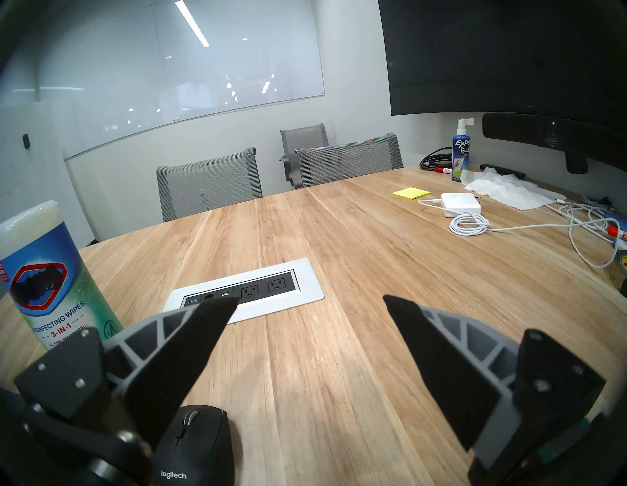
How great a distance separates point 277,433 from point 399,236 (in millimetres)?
383

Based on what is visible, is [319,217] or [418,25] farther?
[418,25]

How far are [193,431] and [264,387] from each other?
8.0 cm

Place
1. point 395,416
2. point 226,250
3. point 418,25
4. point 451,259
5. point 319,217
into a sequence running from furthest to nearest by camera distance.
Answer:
point 418,25
point 319,217
point 226,250
point 451,259
point 395,416

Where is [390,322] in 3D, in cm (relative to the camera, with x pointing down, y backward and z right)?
(10.1, -27.2, 9.4)

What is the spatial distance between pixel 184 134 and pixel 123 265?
210.5cm

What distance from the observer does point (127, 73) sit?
1818mm

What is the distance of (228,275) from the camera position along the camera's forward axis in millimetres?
421

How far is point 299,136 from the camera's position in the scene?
2.353 m

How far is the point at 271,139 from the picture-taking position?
240.8 centimetres

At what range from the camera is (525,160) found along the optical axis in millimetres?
653

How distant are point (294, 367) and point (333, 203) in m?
0.520

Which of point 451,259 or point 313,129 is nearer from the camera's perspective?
point 451,259

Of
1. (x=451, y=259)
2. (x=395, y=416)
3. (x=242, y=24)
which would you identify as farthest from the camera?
(x=242, y=24)

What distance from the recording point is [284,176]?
2.570m

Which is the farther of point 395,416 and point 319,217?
point 319,217

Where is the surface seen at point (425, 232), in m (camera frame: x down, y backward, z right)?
(-0.009, -0.452, 0.226)

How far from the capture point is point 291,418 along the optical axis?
0.191 meters

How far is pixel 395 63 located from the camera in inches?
38.12

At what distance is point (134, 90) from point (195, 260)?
2.444m

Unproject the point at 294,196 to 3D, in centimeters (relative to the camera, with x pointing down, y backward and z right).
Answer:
(-14.1, -82.8, -5.4)

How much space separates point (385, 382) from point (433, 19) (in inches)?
42.02

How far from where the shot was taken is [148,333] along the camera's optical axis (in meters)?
0.071
